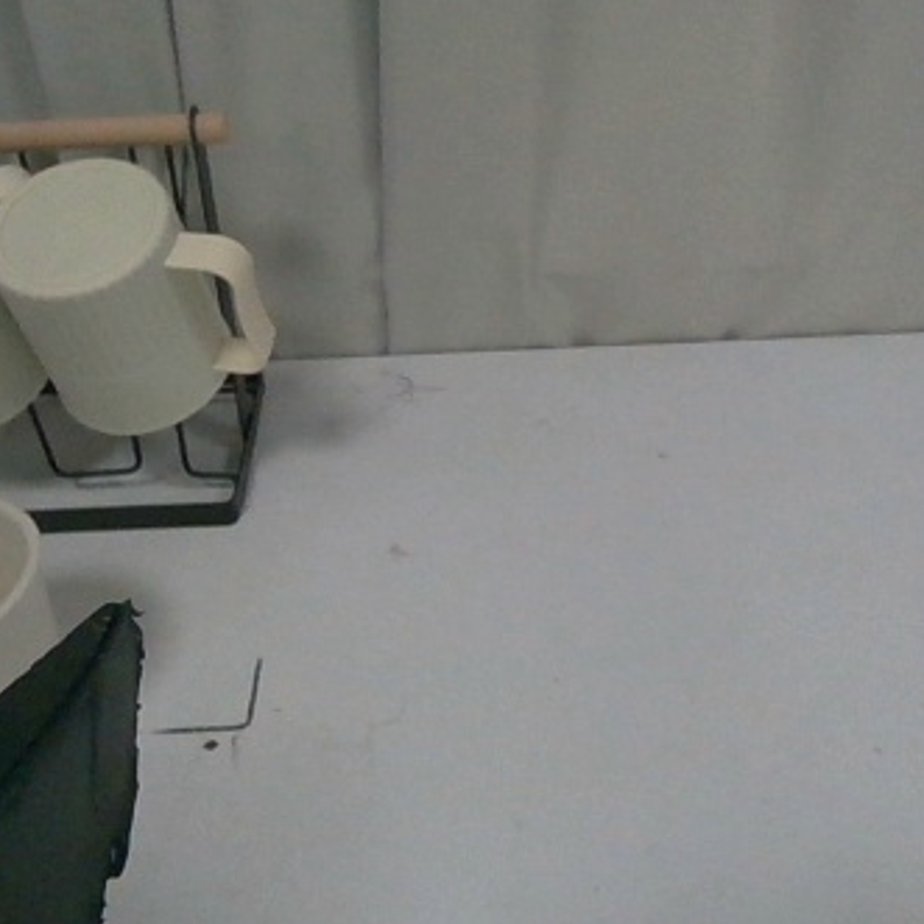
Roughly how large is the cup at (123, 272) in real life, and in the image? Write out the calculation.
Actual size ≈ 11.7 cm
Opposite edges: (61, 166), (200, 405)
Size in pixels = √((200 - 61)² + (405 - 166)²) = 276 px
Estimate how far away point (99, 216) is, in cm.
44.1
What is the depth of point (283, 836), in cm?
38.1
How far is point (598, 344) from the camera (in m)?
0.668
